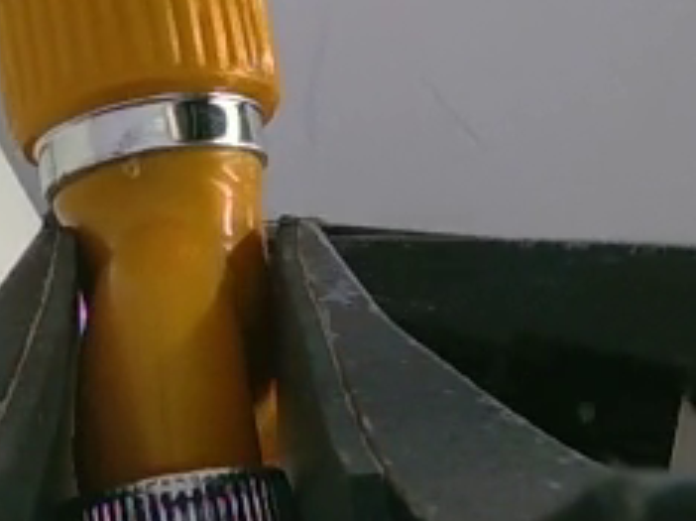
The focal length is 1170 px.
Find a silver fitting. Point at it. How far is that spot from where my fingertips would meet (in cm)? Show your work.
Where the fingertips would meet: pixel (184, 245), depth ~ 14.9 cm
Silver fitting: pixel (212, 120), depth ~ 14.3 cm
Ahead = object depth - fingertip depth = 14.3 - 14.9 = -0.6 cm
Right of the fingertips ~ 0.4 cm
Down from the fingertips ~ -1.6 cm
Total distance = sqrt(ahead**2 + right**2 + down**2) = sqrt((-0.6)**2 + 0.4**2 + (-1.6)**2) = 1.8 cm
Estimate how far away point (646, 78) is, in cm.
81.5
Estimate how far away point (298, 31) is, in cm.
85.6
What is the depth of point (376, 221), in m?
0.87
